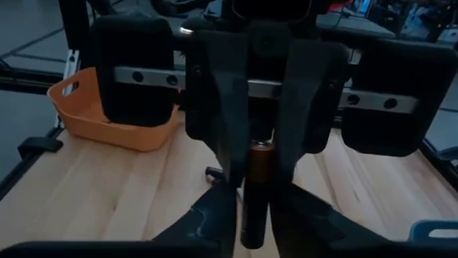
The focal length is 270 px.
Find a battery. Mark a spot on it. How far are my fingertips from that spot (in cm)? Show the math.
Where the fingertips would meet: pixel (251, 185), depth ≈ 10.9 cm
Battery: pixel (255, 183), depth ≈ 9.8 cm
Ahead = object depth - fingertip depth = 9.8 - 10.9 = -1.1 cm
Right of the fingertips ≈ 0.0 cm
Down from the fingertips ≈ -0.2 cm
Distance = sqrt(ahead^2 + right^2 + down^2) = sqrt((-1.1)^2 + 0.0^2 + (-0.2)^2) = 1.1 cm
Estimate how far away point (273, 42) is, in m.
0.139
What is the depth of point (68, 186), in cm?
38.7
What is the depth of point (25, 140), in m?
0.441
